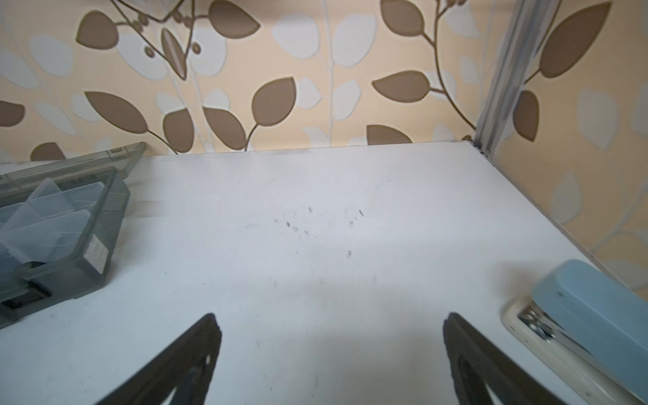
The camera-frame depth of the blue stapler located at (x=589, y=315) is 14 cm.
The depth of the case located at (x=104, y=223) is 27 cm.
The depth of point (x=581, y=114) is 30 cm.
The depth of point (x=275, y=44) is 41 cm.
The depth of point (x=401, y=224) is 28 cm.
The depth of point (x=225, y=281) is 24 cm.
